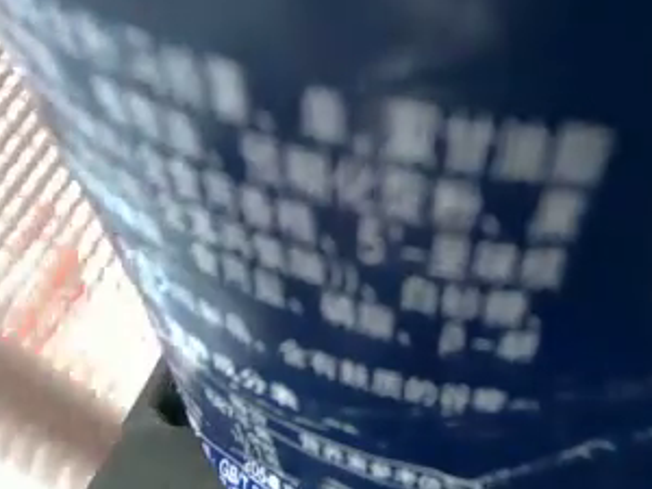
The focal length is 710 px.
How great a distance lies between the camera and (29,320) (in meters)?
0.37

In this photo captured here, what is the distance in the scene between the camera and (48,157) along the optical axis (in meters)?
0.38

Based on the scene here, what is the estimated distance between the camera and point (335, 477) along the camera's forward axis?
63 millimetres

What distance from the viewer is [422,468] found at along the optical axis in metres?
0.06

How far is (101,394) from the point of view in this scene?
362mm

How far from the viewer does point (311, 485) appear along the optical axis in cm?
6.6

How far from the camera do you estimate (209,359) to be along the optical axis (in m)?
0.06

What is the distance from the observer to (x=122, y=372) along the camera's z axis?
36.4cm

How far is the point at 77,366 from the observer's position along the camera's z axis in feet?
1.19
